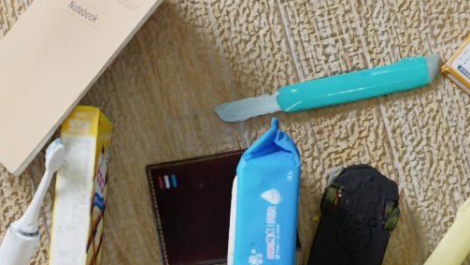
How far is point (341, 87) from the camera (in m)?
0.746
